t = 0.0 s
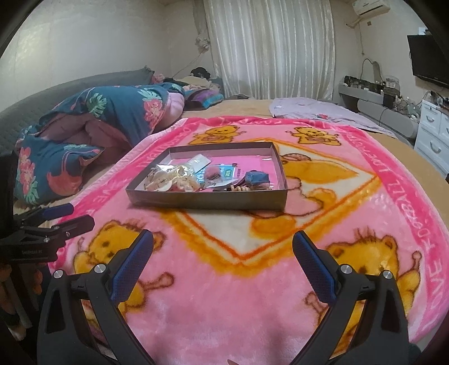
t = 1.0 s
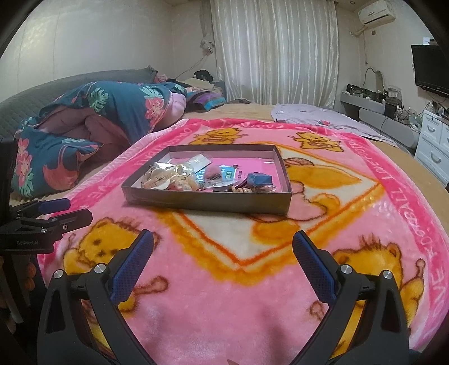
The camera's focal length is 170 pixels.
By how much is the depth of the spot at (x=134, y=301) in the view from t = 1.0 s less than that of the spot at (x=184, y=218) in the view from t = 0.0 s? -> 138 millimetres.
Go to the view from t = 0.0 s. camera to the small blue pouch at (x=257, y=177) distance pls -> 280 millimetres.
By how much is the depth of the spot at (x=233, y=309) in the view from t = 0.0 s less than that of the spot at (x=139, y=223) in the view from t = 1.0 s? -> 108 millimetres.
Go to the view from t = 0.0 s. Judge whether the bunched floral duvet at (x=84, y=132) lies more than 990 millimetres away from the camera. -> Nope.
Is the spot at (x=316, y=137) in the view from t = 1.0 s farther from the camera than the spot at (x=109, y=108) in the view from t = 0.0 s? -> Yep.
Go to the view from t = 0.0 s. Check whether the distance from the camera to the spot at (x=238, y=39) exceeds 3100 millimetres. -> Nope.
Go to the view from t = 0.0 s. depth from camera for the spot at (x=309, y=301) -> 138 millimetres.
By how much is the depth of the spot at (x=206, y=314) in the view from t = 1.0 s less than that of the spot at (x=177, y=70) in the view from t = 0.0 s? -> 2335 millimetres.
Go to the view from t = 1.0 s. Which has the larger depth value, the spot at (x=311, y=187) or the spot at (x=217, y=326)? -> The spot at (x=311, y=187).
